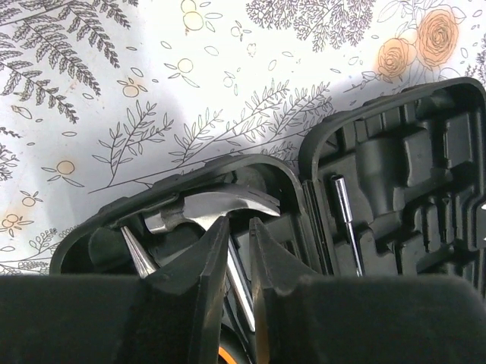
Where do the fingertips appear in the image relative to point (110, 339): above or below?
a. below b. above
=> b
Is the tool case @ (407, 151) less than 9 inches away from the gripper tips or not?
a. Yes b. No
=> a
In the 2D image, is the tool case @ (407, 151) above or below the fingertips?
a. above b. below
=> a
